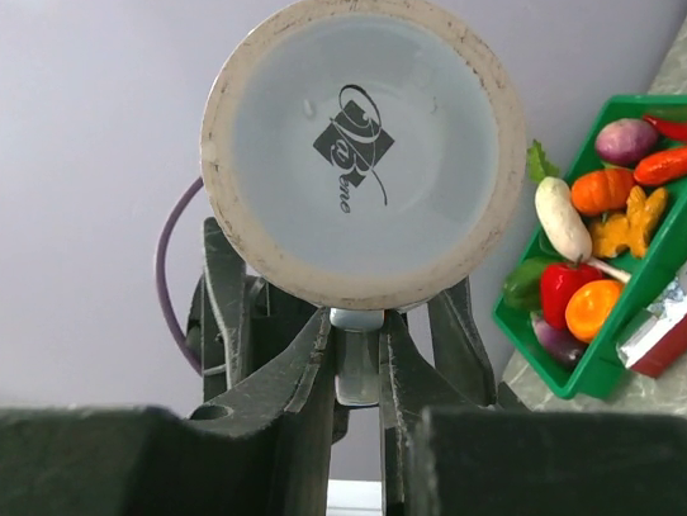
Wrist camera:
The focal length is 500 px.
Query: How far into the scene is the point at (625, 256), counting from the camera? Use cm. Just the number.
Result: 61.7
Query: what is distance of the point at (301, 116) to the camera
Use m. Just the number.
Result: 0.105
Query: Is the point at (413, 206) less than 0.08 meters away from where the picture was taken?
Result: no
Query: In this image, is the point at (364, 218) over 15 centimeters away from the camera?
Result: no
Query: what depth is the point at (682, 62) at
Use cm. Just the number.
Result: 66.2
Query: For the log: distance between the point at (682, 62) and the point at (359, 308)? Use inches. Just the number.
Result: 30.9
